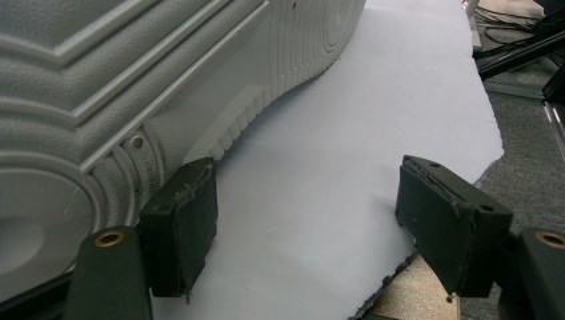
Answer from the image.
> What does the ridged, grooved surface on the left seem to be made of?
Rubber or molded plastic
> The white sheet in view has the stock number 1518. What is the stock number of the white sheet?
The white sheet's stock number is 1518.
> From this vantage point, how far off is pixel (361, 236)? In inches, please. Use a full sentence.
Judging by eye, pixel (361, 236) is 4.1 in from the camera.
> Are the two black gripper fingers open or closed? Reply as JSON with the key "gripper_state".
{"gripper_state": "open"}
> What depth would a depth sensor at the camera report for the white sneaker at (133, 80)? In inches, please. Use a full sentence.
Along the camera's viewing axis, the white sneaker at (133, 80) is 2.8 in out.
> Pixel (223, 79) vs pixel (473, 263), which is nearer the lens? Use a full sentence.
Of the two, pixel (223, 79) and pixel (473, 263), the one nearest the camera is pixel (473, 263).
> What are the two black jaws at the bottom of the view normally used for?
Gripping and holding objects
